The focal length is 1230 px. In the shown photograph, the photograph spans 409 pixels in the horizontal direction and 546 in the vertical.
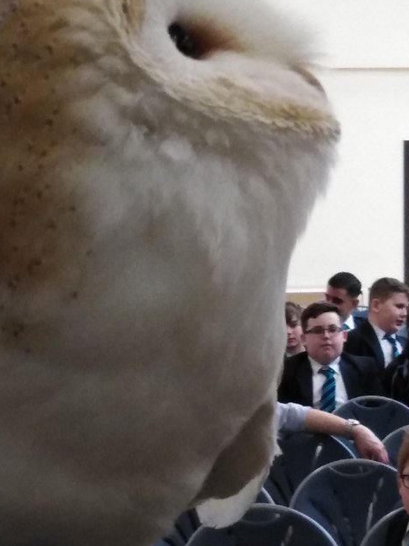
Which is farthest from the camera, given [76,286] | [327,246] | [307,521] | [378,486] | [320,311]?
[327,246]

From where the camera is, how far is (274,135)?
66 cm

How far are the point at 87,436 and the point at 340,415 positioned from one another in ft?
11.7

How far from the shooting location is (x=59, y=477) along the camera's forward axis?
66cm

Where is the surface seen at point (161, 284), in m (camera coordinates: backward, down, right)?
(-0.62, 0.01, -0.02)

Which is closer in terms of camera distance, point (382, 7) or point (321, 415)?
point (321, 415)

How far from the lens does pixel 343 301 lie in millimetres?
5808

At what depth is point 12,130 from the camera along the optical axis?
2.10ft

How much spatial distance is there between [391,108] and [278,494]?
6.93 m

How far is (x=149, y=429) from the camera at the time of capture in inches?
25.9

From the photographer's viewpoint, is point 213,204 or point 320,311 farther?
point 320,311

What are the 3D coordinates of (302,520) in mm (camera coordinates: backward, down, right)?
(-2633, 533, 212)

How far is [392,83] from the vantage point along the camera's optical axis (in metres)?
10.2

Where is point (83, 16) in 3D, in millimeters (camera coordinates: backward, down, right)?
(-644, -133, -63)

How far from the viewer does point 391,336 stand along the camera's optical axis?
5.45 m

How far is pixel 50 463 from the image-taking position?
2.17 ft

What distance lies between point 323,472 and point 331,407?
1.24 meters

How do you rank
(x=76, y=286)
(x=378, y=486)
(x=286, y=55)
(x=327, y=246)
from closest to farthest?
(x=76, y=286) < (x=286, y=55) < (x=378, y=486) < (x=327, y=246)

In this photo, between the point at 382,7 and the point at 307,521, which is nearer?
the point at 307,521

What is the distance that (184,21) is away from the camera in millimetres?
703

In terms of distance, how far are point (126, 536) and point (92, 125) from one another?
25 cm

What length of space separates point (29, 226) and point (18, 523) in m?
0.18

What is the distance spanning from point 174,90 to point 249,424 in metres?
0.28
